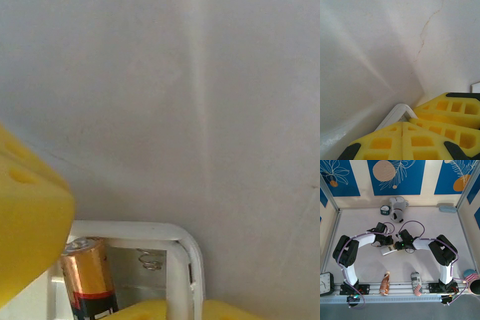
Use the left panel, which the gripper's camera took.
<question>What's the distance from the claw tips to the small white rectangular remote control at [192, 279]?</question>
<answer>About 1.1cm straight-line.</answer>
